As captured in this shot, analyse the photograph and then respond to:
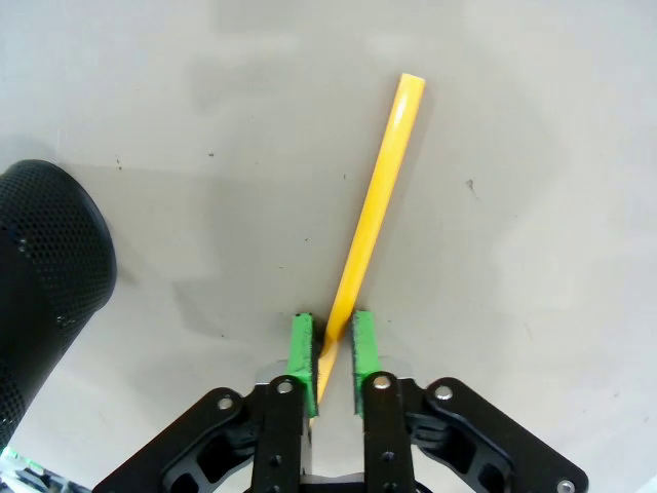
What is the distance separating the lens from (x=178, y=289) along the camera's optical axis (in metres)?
0.145

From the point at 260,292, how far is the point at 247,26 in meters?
0.097

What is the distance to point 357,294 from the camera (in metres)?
0.139

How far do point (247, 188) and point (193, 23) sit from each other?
0.194ft

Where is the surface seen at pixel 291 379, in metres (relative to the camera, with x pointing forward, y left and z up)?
(0.105, 0.011, -0.036)

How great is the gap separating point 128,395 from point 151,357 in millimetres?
46

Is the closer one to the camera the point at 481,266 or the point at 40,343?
the point at 40,343

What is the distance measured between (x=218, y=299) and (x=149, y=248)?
0.035m

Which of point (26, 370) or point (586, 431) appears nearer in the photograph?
point (26, 370)

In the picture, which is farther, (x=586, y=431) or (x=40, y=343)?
(x=586, y=431)

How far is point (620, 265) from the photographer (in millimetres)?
134

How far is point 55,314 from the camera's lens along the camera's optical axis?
0.100 metres

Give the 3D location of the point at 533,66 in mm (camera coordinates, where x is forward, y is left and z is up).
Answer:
(98, -66, 62)

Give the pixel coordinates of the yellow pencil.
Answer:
(375, 216)

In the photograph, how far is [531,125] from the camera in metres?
0.108

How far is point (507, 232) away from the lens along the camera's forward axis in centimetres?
12.8

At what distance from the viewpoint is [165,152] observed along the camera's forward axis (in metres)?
0.117

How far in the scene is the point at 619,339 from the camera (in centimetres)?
15.7
